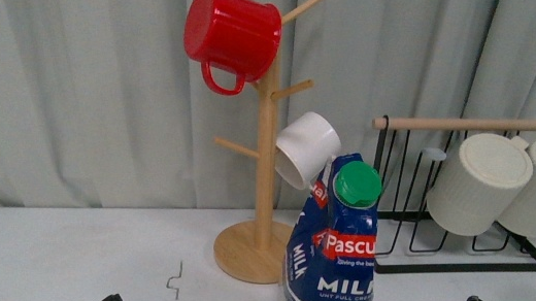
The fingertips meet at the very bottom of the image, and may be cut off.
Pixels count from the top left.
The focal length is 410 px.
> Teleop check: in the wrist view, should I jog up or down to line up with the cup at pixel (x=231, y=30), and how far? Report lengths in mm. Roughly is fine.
28 mm up
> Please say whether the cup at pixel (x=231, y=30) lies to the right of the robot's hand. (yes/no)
no
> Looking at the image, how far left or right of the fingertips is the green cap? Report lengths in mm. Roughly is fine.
64 mm right
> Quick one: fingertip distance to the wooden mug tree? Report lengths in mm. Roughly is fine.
427 mm
